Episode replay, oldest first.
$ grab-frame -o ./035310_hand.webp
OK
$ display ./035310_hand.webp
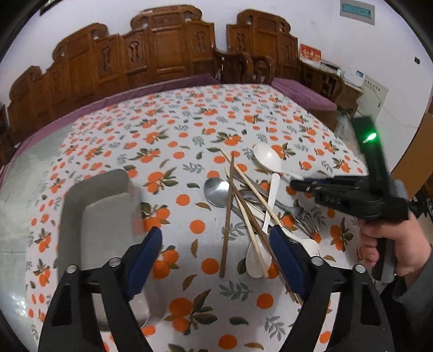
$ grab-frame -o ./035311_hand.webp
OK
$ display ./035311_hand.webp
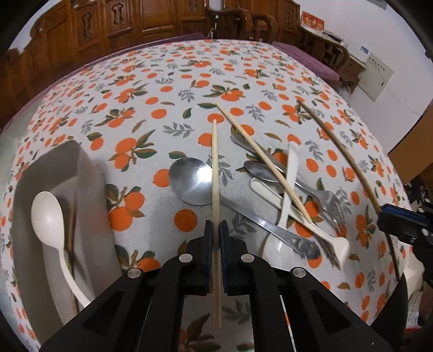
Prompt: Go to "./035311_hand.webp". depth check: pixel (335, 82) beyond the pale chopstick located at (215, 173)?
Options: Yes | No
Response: Yes

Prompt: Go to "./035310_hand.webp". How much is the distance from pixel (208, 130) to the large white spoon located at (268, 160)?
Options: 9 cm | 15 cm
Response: 15 cm

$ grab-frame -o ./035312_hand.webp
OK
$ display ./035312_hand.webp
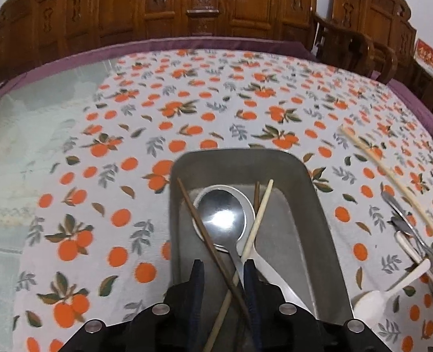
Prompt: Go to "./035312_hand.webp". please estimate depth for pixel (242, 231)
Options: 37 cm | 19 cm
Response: 19 cm

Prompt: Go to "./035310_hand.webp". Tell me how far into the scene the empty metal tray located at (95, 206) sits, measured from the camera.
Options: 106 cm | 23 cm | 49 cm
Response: 23 cm

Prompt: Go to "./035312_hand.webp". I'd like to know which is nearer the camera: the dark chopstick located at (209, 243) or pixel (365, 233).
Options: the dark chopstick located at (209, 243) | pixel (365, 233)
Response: the dark chopstick located at (209, 243)

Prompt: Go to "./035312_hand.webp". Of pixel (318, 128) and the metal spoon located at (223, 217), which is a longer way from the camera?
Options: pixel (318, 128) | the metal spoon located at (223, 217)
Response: pixel (318, 128)

